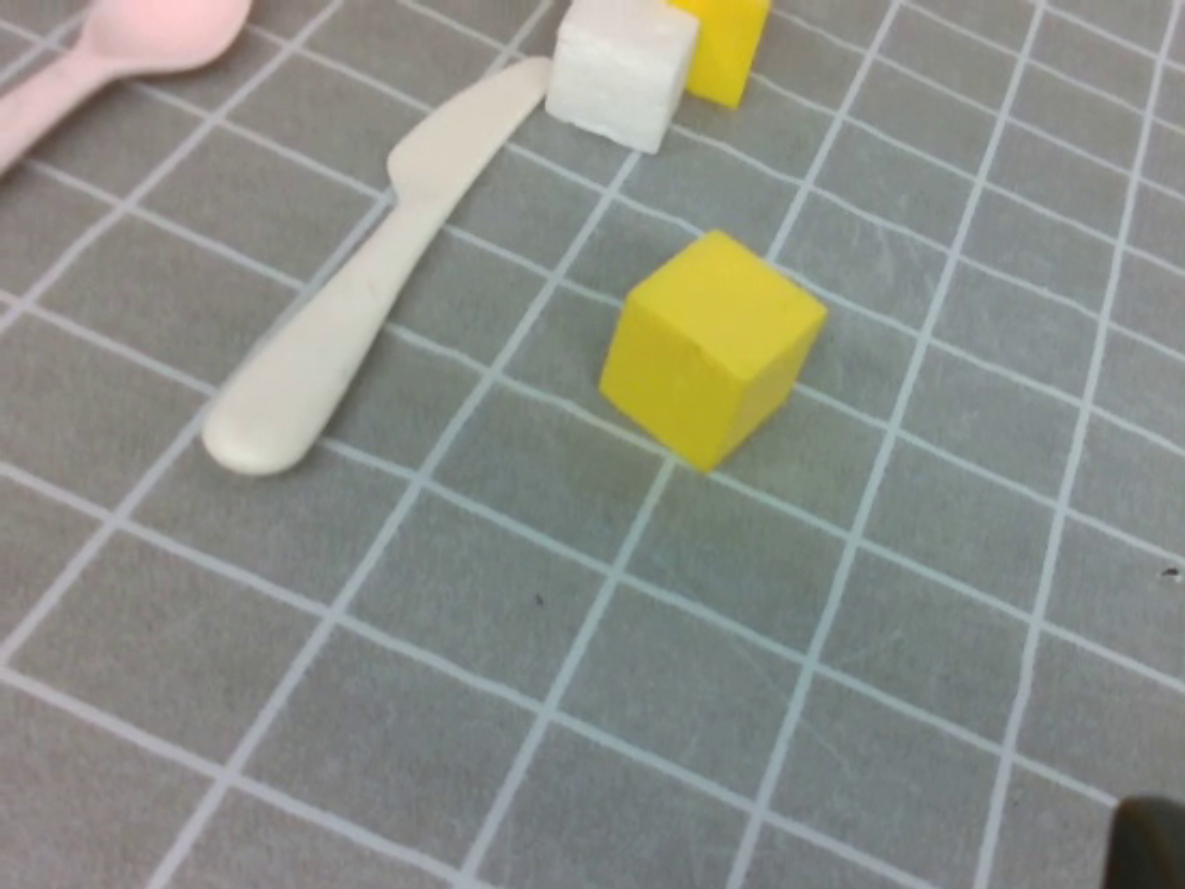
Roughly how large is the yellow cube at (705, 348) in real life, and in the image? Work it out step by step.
Real span ≈ 4.8 cm
Edges: (647, 429), (766, 264)
Span in the image = √((766 - 647)² + (429 - 264)²) = 203 px
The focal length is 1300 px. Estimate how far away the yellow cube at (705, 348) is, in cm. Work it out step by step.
Distance from the camera = focal length · real span / span in the image = 1300 · 4.8 / 203 = 30.7 cm
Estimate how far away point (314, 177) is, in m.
0.339
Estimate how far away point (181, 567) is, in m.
0.267
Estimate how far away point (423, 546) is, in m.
0.285
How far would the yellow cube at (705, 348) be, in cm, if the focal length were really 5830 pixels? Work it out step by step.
Distance from the camera = focal length · real span / span in the image = 5830 · 4.8 / 203 = 137.9 cm
